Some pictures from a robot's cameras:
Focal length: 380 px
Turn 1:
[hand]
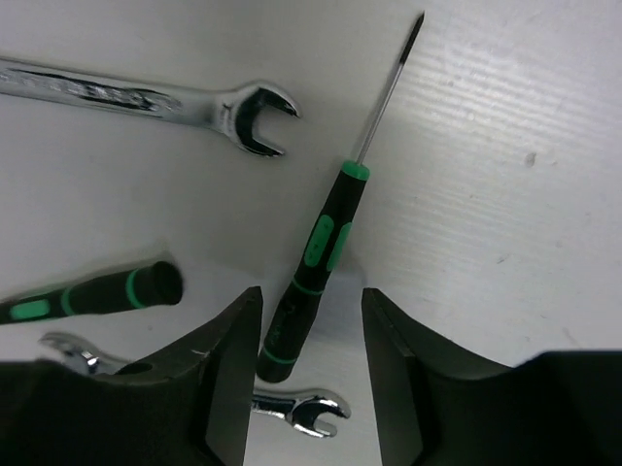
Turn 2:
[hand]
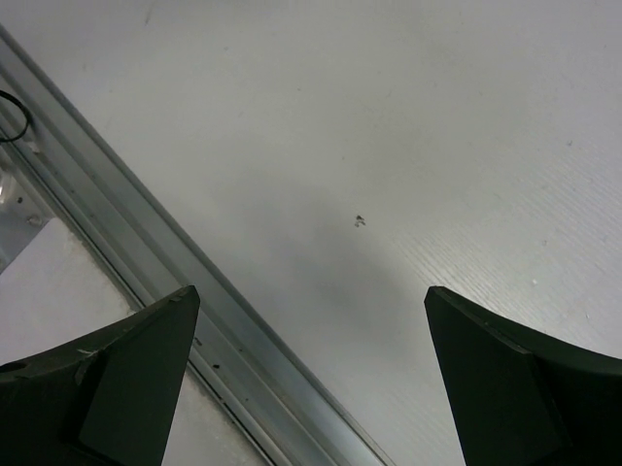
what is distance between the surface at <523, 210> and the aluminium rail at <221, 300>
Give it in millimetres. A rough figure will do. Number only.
256

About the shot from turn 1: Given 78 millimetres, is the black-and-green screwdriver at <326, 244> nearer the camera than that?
Nope.

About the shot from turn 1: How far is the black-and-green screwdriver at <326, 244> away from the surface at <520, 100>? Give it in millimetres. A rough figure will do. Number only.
79

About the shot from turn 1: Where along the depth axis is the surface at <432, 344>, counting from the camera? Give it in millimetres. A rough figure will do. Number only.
88

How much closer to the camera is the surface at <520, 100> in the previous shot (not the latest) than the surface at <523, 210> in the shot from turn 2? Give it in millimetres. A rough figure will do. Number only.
165

